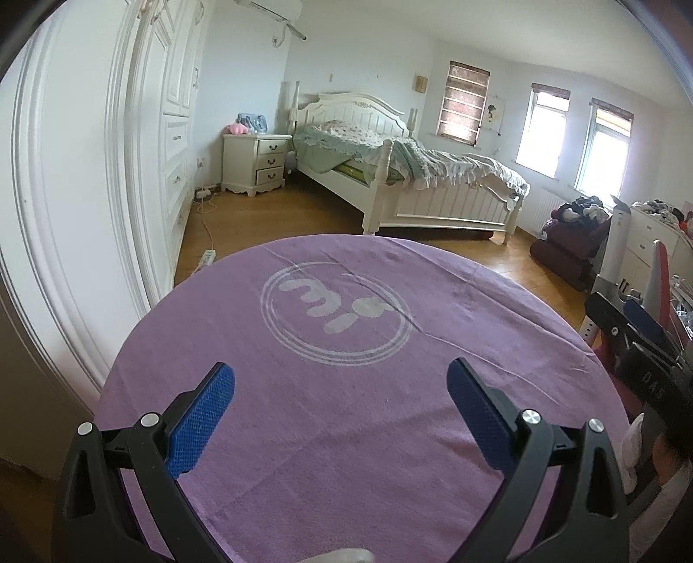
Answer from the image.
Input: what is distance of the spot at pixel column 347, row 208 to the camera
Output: About 230.3 centimeters from the camera.
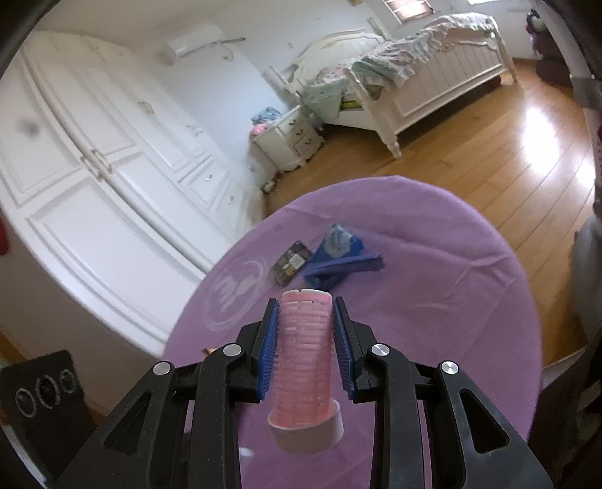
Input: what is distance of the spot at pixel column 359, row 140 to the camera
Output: About 202.4 centimeters from the camera.
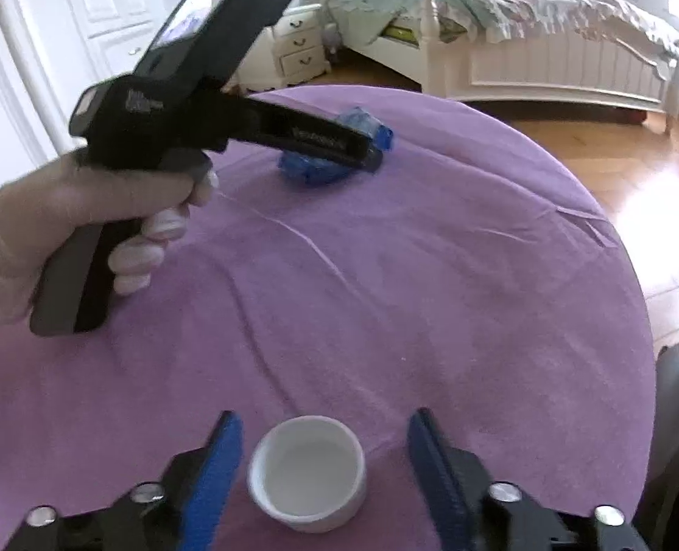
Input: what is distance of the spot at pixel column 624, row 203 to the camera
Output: About 114.8 centimeters from the camera.
